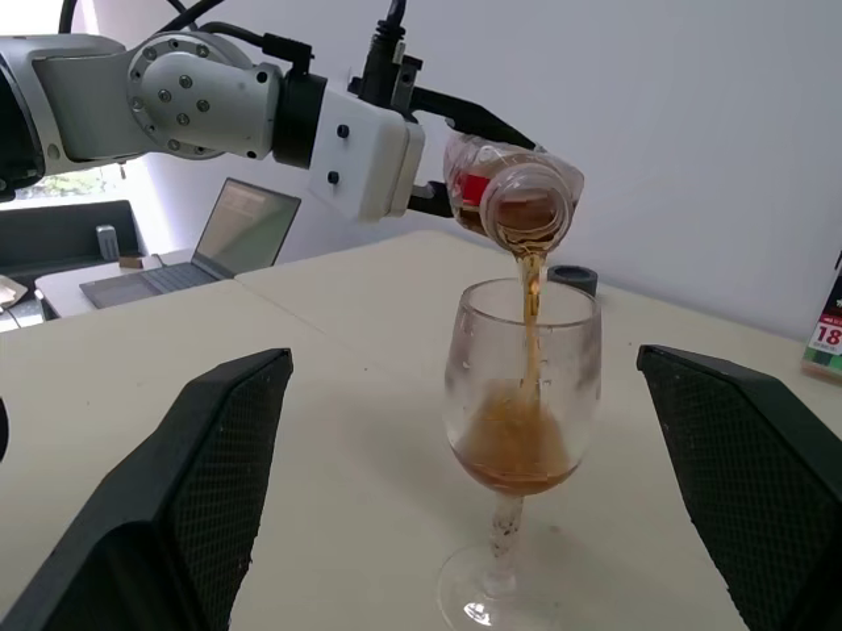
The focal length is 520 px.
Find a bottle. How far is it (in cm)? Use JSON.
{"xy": [513, 193], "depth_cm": 21.6}
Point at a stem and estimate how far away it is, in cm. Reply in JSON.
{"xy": [501, 584], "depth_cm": 27.6}
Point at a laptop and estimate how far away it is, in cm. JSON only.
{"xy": [250, 222], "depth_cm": 91.1}
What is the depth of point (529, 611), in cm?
26.2
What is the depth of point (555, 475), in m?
0.209
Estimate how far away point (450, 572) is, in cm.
28.2
